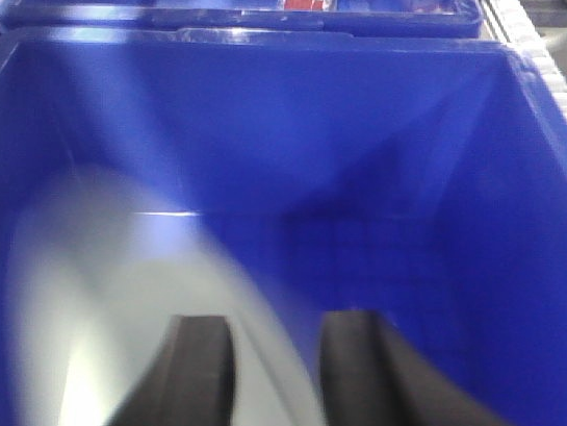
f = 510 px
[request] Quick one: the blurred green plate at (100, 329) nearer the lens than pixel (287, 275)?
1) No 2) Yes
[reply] 2) Yes
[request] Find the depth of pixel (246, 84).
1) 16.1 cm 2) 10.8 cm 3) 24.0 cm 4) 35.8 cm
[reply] 4) 35.8 cm
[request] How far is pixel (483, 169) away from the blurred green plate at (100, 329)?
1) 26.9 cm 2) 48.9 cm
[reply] 1) 26.9 cm
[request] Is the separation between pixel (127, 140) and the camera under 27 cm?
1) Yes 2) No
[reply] 2) No
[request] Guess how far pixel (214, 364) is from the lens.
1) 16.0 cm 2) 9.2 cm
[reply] 2) 9.2 cm
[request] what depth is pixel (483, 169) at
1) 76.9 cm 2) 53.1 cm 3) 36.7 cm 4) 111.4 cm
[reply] 3) 36.7 cm
